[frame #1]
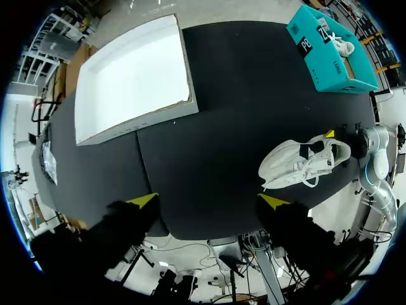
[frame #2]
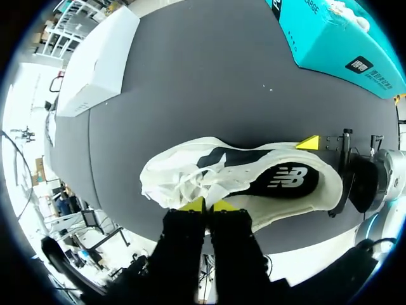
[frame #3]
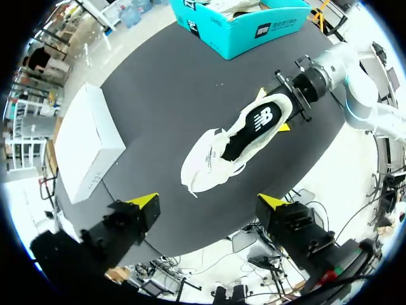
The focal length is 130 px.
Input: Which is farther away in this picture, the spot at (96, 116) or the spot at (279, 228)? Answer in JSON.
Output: {"result": "spot at (96, 116)"}
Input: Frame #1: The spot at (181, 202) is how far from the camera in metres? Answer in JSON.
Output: {"result_m": 0.357}
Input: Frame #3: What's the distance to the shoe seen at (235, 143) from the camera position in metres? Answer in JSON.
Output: {"result_m": 0.312}
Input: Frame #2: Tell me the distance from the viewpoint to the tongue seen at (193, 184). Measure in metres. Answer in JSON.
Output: {"result_m": 0.147}
